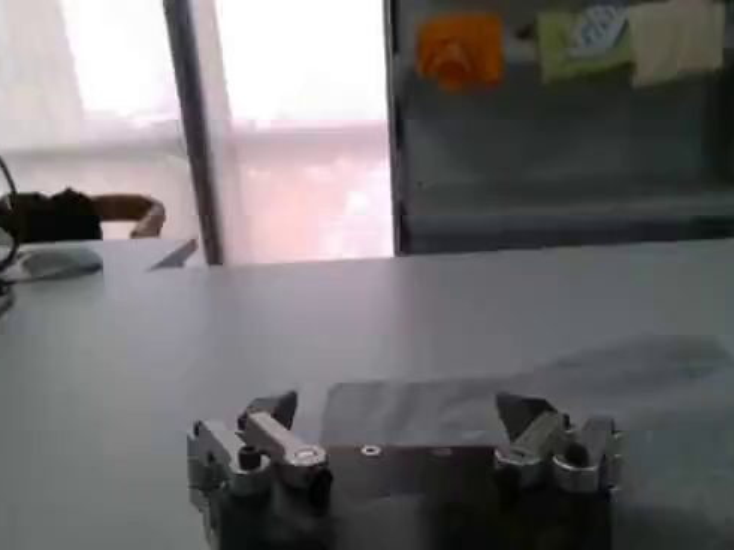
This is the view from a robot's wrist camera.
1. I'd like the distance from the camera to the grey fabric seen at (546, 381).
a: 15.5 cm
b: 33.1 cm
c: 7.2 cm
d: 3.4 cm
b
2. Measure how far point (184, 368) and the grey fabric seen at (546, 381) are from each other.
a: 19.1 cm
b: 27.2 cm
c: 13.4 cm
b
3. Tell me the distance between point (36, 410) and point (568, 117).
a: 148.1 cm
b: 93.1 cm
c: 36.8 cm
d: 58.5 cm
a
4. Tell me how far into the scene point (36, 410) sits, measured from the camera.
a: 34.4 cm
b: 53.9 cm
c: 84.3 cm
a
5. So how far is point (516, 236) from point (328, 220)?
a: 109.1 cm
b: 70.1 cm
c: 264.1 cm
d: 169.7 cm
b
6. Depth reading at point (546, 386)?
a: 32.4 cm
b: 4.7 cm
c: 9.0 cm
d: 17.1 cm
a
